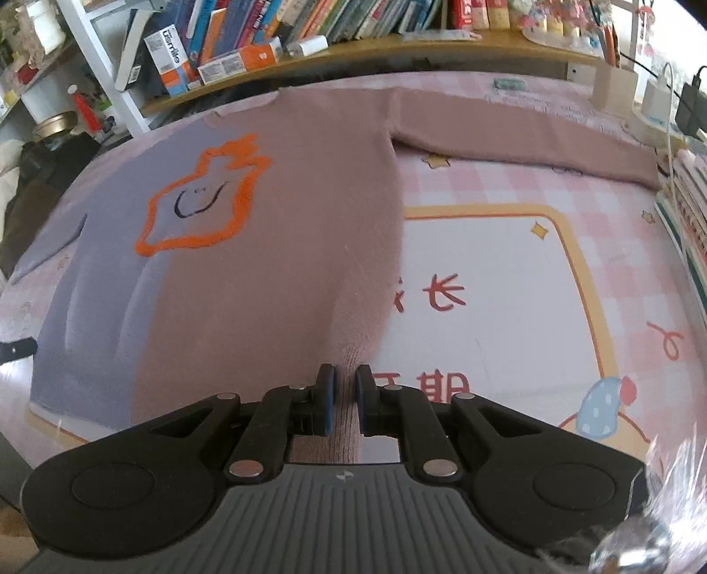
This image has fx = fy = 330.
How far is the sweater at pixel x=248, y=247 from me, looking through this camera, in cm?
24.1 cm
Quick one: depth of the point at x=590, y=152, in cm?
23.4 cm
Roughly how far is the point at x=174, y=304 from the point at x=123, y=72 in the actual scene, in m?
0.540 m
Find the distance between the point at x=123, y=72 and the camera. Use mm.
402 mm
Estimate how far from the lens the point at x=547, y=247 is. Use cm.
19.6 cm
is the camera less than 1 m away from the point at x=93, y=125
yes
